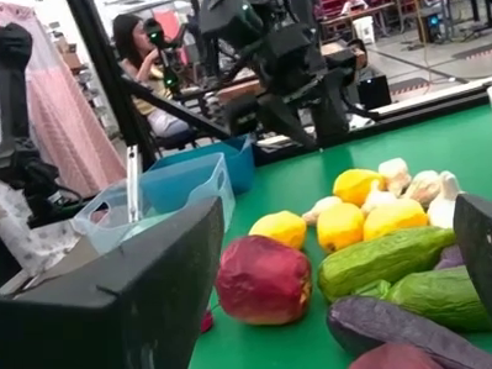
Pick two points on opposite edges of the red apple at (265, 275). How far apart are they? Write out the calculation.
True size: about 7.2 cm
Endpoints: (254, 324), (274, 241)
Size in the image = sqrt((274 - 254)^2 + (324 - 241)^2) = 85 px
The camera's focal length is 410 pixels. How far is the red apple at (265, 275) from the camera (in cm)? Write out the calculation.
Depth = focal length * true size / size in the image = 410 * 7.2 / 85 = 34.7 cm
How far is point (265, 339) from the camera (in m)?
0.35
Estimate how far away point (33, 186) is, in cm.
87.6
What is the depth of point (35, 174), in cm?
84.7
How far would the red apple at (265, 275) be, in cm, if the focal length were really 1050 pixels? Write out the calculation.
Depth = focal length * true size / size in the image = 1050 * 7.2 / 85 = 88.9 cm
